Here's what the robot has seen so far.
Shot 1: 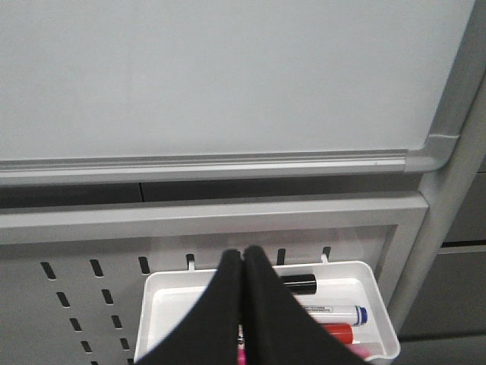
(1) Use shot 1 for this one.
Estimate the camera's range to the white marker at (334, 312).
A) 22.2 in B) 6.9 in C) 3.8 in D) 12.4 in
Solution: D
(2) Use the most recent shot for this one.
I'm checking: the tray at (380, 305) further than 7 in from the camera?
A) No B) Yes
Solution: B
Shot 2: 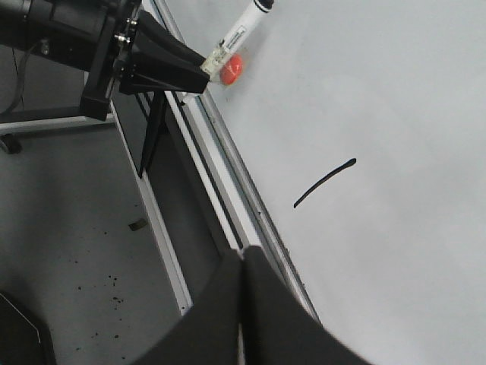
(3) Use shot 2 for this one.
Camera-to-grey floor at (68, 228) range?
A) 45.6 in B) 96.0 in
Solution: A
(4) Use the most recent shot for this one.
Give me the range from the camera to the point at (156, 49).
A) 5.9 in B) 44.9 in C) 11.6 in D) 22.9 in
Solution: C
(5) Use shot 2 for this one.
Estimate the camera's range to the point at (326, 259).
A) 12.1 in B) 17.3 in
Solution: A
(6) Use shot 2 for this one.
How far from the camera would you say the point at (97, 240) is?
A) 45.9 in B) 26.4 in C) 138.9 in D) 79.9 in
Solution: A
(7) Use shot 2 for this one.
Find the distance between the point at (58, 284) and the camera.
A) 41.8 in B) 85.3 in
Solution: A
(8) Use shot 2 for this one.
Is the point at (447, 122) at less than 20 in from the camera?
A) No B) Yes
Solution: B
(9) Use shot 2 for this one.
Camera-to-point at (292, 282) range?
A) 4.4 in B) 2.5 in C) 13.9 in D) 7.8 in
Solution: C
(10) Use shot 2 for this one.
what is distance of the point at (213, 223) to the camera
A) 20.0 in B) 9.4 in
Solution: A
